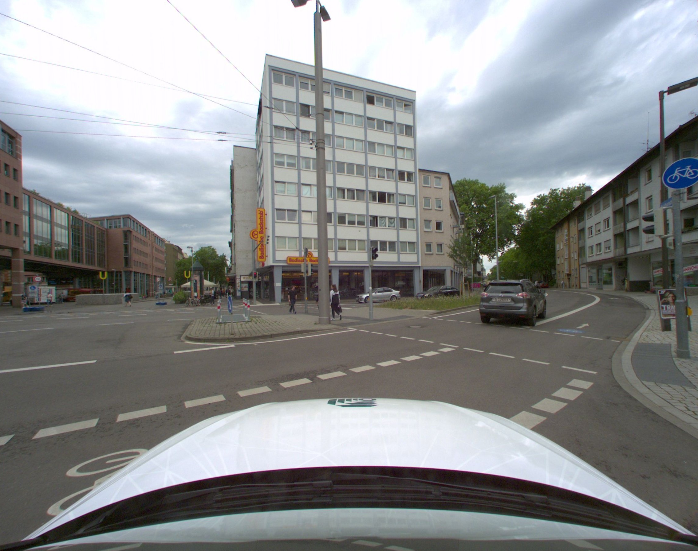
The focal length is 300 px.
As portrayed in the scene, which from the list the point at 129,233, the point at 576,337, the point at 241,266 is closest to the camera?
the point at 576,337

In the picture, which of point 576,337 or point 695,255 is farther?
point 695,255

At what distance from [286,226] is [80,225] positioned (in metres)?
57.7

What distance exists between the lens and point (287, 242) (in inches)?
1204

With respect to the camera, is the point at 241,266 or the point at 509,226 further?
the point at 509,226

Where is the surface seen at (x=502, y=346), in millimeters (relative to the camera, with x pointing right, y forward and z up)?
(3844, 7420, -1763)

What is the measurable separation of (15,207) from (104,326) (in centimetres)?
3562

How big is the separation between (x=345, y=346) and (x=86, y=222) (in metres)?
79.9

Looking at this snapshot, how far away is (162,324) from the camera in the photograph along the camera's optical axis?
1436 cm

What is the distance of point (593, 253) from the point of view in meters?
44.1

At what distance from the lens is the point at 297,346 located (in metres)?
7.95

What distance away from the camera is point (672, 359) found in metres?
5.83

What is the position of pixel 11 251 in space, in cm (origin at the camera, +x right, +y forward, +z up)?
(-3889, 3423, 270)

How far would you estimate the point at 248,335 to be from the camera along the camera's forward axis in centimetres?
935

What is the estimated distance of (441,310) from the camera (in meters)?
15.8

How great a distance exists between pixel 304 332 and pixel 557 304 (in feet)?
59.7

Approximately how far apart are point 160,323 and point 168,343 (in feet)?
24.0

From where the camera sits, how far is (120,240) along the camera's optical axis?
71596 millimetres

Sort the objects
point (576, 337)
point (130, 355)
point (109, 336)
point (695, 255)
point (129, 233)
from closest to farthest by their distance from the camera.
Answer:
point (130, 355) → point (576, 337) → point (109, 336) → point (695, 255) → point (129, 233)

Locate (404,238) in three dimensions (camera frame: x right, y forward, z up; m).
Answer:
(6.58, 35.62, 4.27)

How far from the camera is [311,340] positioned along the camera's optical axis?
870 centimetres

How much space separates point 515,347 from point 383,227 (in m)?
28.3

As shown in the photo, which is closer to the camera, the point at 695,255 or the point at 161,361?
the point at 161,361
